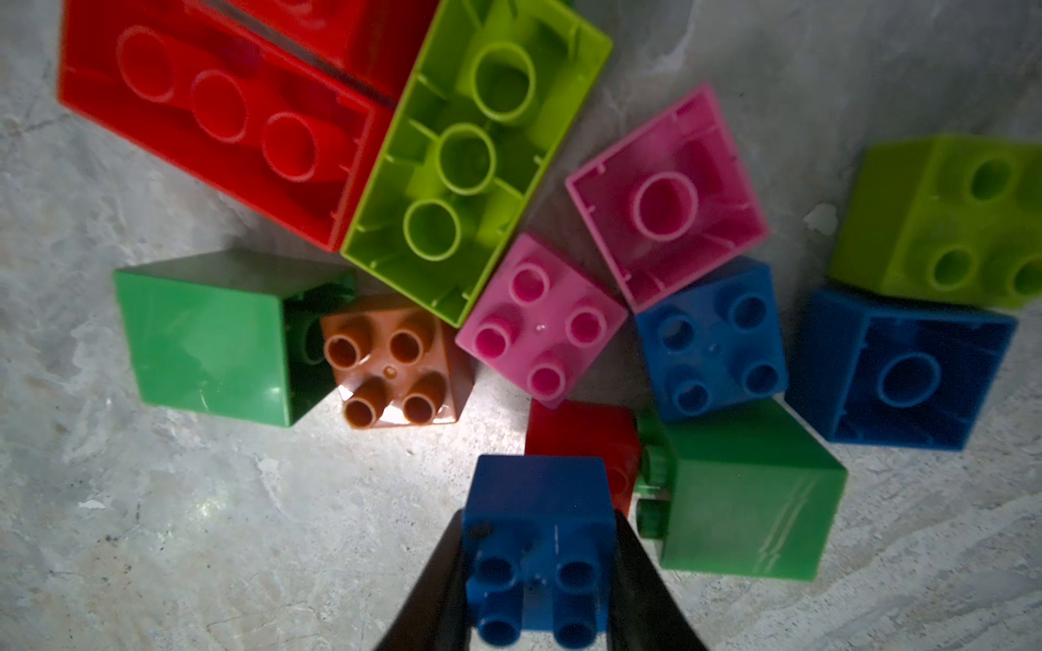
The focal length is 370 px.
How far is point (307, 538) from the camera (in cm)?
14.3
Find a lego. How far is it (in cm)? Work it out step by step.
Pixel: (512, 59)
Opposite edges: (399, 106), (539, 181)
Apparent size = √((539 − 399)² + (181 − 106)²) = 159 px
Actual size ≈ 3.4 cm
Depth = focal length × actual size ÷ apparent size = 370 × 3.4 ÷ 159 = 7.9 cm
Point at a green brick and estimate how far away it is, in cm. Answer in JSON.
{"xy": [222, 313], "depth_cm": 8.3}
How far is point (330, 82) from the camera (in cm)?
7.3
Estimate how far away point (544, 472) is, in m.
0.087
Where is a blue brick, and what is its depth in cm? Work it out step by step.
Pixel: (537, 514)
Opposite edges: (463, 550), (613, 553)
Apparent size = √((613 − 463)² + (553 − 550)²) = 150 px
Actual size ≈ 3.1 cm
Depth = focal length × actual size ÷ apparent size = 370 × 3.1 ÷ 150 = 7.6 cm
